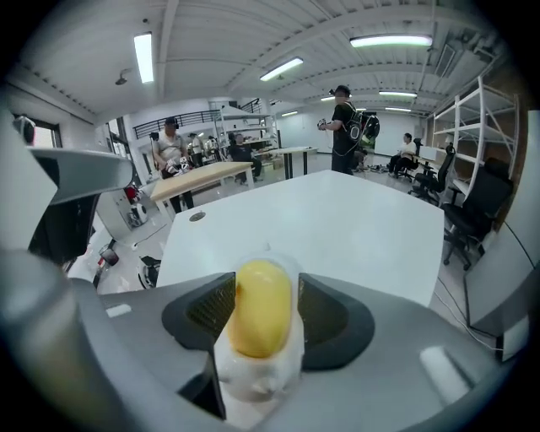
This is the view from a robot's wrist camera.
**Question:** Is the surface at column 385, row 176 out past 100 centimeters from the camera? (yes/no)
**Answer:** yes

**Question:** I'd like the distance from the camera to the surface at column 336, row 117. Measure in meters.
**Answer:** Depth: 1.190 meters.

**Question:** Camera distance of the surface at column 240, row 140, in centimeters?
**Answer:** Somewhere near 269.2 centimeters.

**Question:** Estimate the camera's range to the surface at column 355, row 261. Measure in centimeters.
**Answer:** It's roughly 18.1 centimeters from the lens.

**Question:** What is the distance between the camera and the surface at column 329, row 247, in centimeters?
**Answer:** 21.9 centimeters or so.

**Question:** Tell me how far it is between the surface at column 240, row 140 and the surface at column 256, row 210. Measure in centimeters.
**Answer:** Looks like 292.9 centimeters.

